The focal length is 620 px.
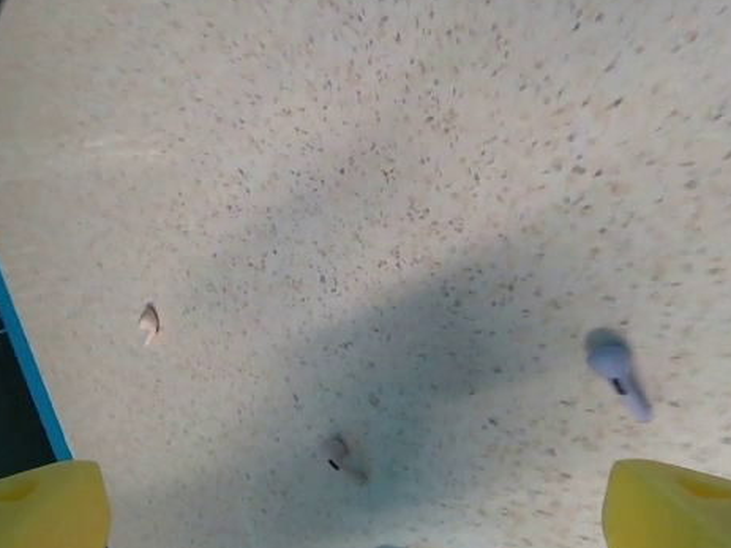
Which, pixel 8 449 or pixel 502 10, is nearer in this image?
pixel 502 10

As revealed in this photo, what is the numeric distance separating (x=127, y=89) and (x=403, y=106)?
238 millimetres

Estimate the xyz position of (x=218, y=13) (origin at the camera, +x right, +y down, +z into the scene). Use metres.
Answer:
(-0.084, -0.150, 0.349)

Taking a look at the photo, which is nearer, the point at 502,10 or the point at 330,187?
the point at 502,10

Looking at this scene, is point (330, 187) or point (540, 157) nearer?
point (540, 157)

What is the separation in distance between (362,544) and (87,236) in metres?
0.332

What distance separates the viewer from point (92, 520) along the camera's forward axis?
0.294 feet

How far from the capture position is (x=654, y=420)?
246 millimetres

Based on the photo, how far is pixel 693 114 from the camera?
212 millimetres

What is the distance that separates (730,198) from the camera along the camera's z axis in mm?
211

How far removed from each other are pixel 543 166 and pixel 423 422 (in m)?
0.145

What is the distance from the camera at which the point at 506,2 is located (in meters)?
0.244

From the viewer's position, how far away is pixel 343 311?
340 millimetres

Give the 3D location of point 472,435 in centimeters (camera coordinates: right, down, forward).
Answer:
(5.2, 7.8, 30.3)

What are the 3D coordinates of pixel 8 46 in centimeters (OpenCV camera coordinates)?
(-31.5, -20.1, 52.8)

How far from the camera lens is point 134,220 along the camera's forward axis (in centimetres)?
45.7

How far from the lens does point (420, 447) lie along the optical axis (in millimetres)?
327

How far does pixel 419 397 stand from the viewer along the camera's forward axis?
0.320m

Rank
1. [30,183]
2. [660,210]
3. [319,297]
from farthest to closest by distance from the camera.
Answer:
[30,183] → [319,297] → [660,210]

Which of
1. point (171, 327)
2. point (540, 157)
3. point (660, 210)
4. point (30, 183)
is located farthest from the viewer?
point (30, 183)

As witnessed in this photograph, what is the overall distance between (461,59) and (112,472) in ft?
1.697

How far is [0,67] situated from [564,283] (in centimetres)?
54.2

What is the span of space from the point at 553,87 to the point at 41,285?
537 millimetres
